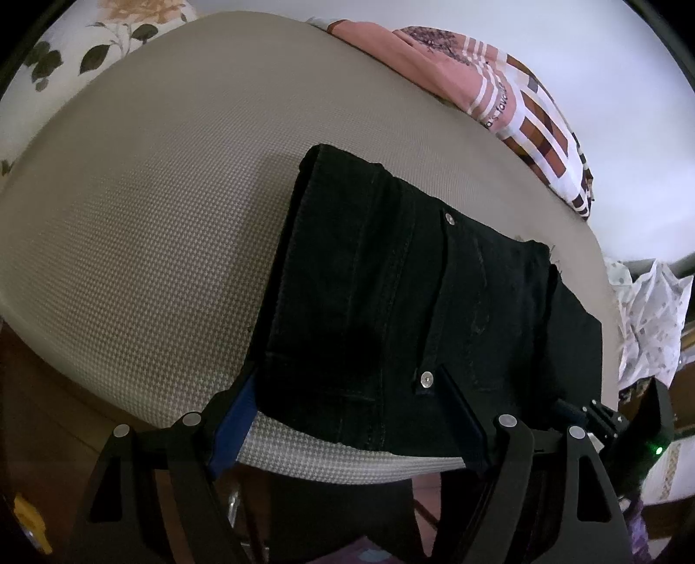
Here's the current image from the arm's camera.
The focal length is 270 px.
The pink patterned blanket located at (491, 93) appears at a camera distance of 296 millimeters.
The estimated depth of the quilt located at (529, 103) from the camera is 309 millimeters.
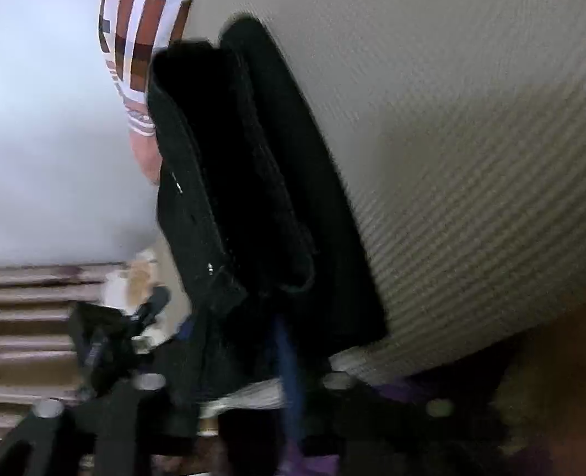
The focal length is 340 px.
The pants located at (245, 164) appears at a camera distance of 150 millimeters.
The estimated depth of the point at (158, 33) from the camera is 405 millimeters.
